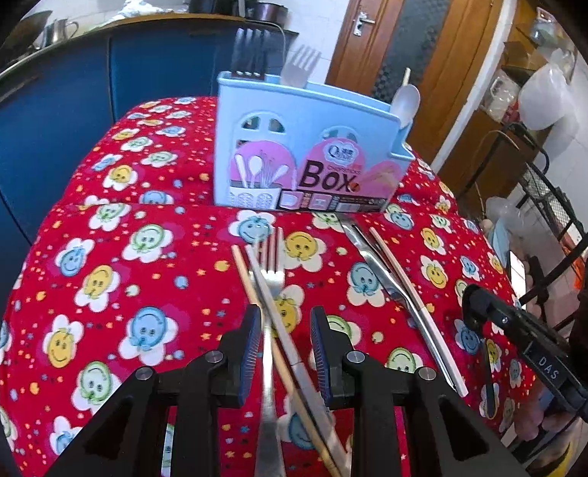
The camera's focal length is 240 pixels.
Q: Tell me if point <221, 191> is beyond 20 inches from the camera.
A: no
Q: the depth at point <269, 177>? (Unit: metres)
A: 0.186 metres
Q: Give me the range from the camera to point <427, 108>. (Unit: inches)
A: 45.1 inches
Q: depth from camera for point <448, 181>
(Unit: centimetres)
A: 114.0 centimetres
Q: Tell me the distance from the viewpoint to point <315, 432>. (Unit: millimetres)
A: 98 millimetres
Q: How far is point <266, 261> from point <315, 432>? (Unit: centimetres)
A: 11.9 centimetres
